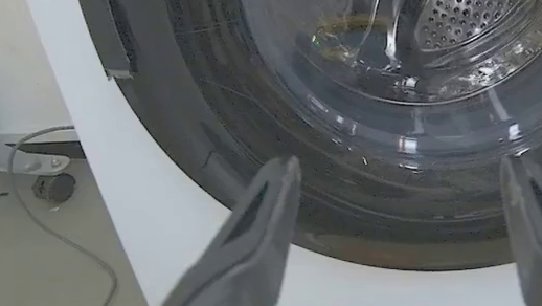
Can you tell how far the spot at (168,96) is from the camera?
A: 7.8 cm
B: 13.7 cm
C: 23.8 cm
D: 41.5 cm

D

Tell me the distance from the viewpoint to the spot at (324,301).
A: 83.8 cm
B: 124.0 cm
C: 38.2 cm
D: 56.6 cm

D

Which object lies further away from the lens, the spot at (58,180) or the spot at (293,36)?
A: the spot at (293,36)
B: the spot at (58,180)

B

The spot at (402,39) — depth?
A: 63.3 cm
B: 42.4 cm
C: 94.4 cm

B

